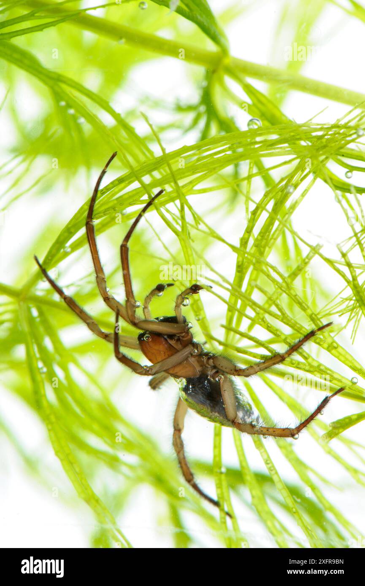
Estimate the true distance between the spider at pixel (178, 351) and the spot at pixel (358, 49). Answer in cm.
approximately 4 centimeters
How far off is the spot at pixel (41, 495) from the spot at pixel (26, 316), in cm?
approximately 2 centimeters
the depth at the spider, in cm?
approximately 6 centimeters
